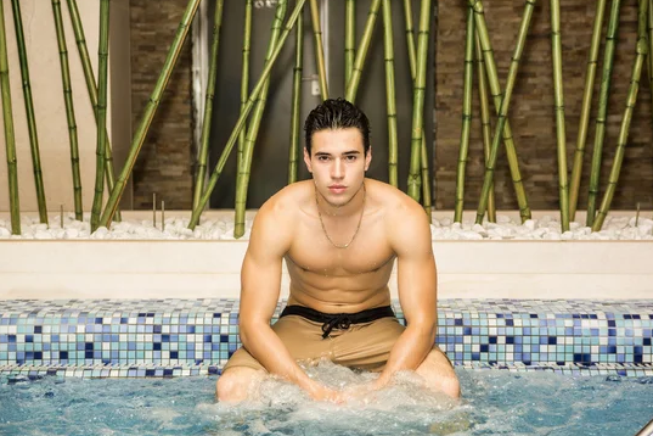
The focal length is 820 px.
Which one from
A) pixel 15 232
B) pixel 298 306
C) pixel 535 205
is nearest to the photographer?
pixel 298 306

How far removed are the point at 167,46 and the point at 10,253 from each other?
2346 millimetres

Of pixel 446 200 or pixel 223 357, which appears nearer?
pixel 223 357

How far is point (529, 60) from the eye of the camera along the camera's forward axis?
5.22 metres

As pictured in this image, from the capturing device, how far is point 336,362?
2.39m

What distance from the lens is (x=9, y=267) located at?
10.7 feet

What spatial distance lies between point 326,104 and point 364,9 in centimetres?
329

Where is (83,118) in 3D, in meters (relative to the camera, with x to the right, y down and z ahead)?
(-1.33, -0.54, 4.49)

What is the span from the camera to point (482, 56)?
11.4 ft

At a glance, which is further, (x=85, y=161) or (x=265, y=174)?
(x=265, y=174)

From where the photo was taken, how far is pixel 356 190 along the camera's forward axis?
2.18 metres

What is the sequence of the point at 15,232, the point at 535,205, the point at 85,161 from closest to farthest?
the point at 15,232, the point at 85,161, the point at 535,205

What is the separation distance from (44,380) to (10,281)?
2.50 ft

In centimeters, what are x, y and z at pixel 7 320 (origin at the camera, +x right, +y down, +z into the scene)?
(-108, 35, 279)

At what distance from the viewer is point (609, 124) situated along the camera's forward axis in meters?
5.27

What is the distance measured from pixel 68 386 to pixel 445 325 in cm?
126

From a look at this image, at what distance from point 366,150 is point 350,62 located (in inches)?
56.2

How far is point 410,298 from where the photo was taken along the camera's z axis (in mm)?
2257

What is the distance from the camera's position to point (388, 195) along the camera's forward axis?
236cm

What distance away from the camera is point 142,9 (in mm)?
5242

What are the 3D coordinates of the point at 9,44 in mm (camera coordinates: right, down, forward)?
(-1695, -925, 4382)

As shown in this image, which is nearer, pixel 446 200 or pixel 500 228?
pixel 500 228

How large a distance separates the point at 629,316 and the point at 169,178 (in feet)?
10.8
